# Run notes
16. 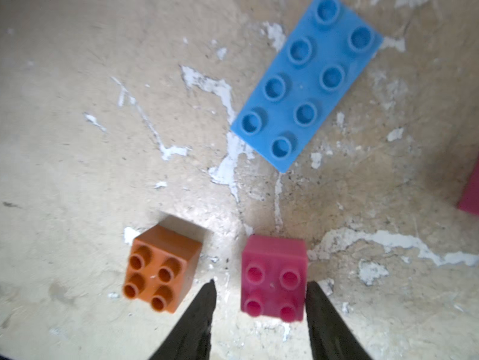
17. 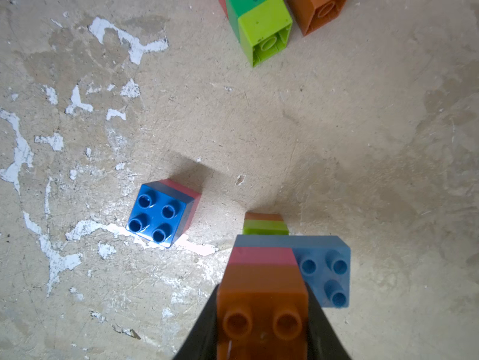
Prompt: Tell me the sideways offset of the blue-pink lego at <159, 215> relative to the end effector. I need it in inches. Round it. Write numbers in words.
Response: three inches left

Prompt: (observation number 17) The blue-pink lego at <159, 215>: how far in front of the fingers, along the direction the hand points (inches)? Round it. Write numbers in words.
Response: two inches

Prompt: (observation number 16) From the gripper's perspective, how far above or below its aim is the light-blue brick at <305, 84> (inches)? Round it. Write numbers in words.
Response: three inches up

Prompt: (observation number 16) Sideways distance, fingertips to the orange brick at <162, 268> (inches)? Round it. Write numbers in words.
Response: two inches left

